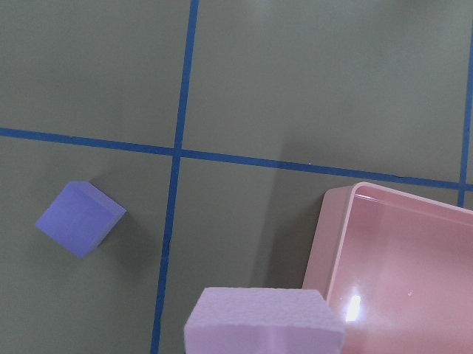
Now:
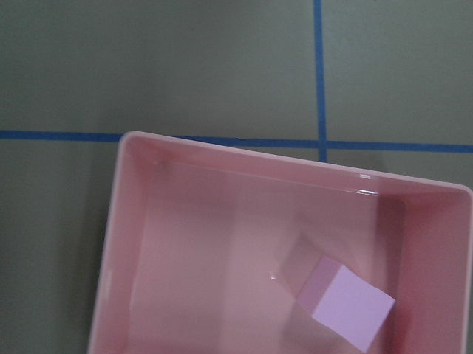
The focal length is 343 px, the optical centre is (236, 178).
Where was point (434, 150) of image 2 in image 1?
out of view
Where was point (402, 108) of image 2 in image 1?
out of view
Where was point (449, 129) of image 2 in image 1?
out of view
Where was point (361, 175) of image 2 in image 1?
out of view
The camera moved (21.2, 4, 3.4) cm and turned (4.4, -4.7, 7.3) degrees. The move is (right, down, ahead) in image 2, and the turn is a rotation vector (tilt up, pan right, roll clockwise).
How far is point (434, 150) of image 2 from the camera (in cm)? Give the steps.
Match in image 1: out of view, so can't triangulate
Depth ~ 42.6 cm
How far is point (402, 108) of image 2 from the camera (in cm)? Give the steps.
Match in image 1: out of view, so can't triangulate
Depth ~ 42.9 cm
